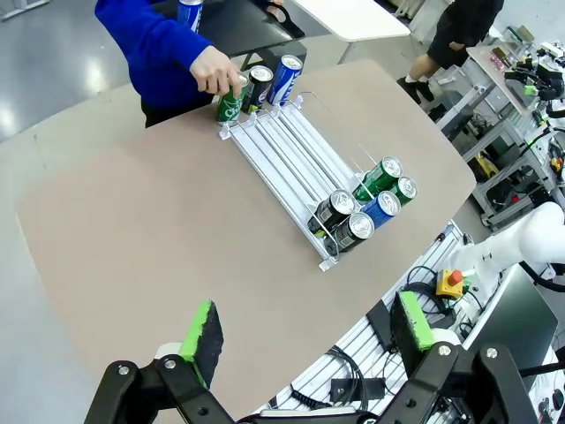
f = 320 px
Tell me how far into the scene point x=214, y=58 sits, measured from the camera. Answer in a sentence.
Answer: The camera sees point x=214, y=58 at a depth of 56 centimeters.
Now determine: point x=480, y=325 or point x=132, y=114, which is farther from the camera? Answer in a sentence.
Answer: Between point x=480, y=325 and point x=132, y=114, the more distant from the lens is point x=132, y=114.
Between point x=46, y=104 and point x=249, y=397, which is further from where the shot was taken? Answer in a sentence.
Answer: Seen from the camera, of point x=249, y=397 and point x=46, y=104 the further one is point x=46, y=104.
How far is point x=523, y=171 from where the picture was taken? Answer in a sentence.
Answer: Point x=523, y=171 lies at roughly 223 centimeters from the camera.
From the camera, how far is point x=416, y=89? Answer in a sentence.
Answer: From the viewpoint of this photo, point x=416, y=89 is 254 centimeters away.
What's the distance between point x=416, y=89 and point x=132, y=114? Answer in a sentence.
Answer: The estimated distance from point x=132, y=114 to point x=416, y=89 is 231 centimeters.
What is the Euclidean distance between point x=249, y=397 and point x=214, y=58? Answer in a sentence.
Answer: Measured in 3D, the distance from point x=249, y=397 to point x=214, y=58 is 63 centimeters.
